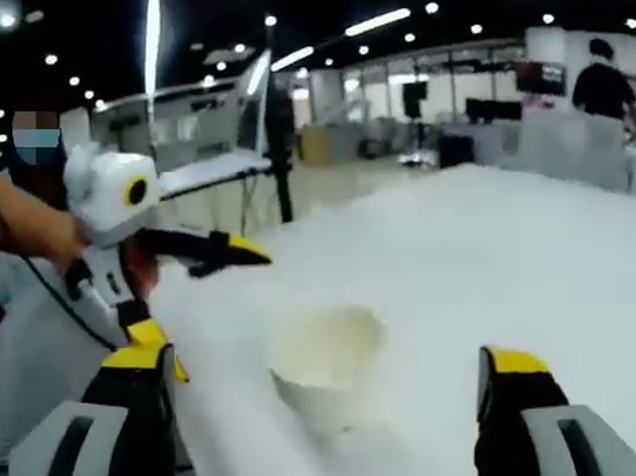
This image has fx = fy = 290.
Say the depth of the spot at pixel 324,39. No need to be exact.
464 cm.
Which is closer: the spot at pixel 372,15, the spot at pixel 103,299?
The spot at pixel 103,299.
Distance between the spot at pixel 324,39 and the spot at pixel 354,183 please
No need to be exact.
305 cm.
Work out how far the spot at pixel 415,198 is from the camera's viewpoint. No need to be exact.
74 cm.
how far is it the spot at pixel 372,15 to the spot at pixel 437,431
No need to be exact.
539 cm.
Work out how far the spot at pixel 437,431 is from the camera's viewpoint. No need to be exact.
19 cm.
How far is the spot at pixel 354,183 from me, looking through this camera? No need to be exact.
421 cm.
